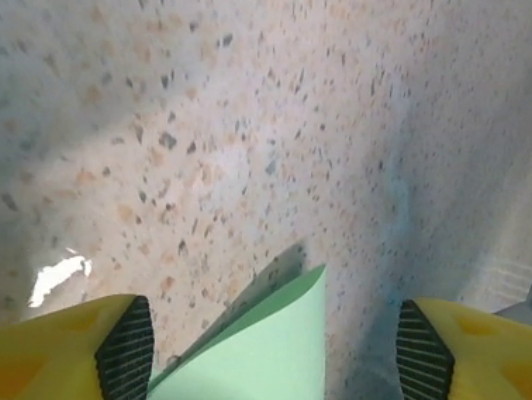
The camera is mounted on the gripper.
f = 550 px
What is the Euclidean distance from the gripper fingertips to the green paper at column 244, row 399, in cm? No need to be exact. Say it as you would aloud. seven centimetres
